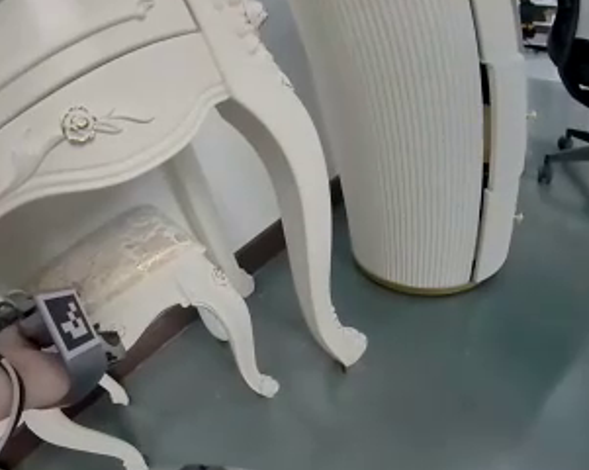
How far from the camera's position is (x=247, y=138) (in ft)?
1.214

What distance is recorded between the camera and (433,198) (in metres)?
0.576

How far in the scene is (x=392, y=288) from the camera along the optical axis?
735 mm

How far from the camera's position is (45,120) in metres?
0.179

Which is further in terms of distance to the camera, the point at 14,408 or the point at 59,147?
the point at 59,147

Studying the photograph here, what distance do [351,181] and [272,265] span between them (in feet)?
1.237

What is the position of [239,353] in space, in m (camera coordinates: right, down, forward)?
(-0.087, 0.198, 0.471)

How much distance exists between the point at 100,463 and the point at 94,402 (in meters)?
0.195

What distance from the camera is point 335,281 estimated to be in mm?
803

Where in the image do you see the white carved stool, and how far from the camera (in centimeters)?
(139,263), 32.8 centimeters

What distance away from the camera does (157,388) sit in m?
0.609

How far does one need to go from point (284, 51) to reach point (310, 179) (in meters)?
0.640

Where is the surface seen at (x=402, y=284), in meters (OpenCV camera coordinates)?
(0.255, 0.107, 0.712)

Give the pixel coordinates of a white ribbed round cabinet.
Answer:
[411, 63]

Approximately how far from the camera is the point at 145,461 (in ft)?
1.486

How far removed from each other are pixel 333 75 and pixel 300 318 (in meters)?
0.525

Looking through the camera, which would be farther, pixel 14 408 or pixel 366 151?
pixel 366 151

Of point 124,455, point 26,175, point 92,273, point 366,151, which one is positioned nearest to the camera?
point 26,175

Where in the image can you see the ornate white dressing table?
(22,24)

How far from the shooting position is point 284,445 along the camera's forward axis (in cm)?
47.1
